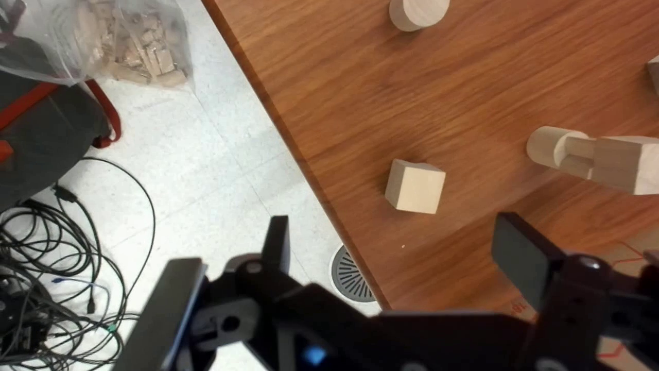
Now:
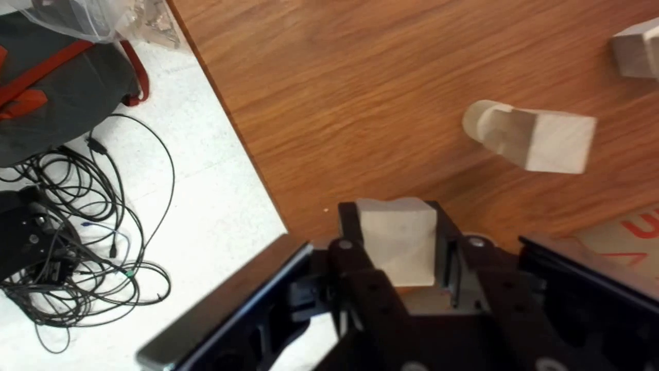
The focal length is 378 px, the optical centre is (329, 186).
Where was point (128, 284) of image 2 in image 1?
[111, 340]
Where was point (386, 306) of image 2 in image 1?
on the gripper
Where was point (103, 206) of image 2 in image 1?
[77, 259]
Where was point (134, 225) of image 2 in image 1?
[113, 274]
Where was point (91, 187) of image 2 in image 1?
[62, 239]
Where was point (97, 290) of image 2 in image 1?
[74, 352]
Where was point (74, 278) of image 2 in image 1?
[48, 343]
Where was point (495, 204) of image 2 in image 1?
[556, 220]
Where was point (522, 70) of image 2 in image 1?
[576, 96]
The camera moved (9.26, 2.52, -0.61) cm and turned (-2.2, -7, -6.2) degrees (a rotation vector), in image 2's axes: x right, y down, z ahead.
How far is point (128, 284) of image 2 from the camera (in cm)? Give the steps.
Match in image 1: (111, 340)
Lens distortion: small
With the camera's turn undone = (111, 340) rotated by (2.2, 7, 6.2) degrees = (158, 294)
Disparity in x = 158 − 128 = 30 px
Pixels from centre = 158 − 329 = -171 px
Depth = (focal length × move right − pixels from centre × move ahead) ÷ disparity = (378 × 9.26 − (-171) × (-0.61)) ÷ 30 = (3500.28 − 104.31) ÷ 30 = 3395.97 ÷ 30 = 113.2 cm
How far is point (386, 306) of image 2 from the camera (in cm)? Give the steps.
Match in image 1: it moves with the camera, so can't triangulate
Depth ≈ 9.0 cm
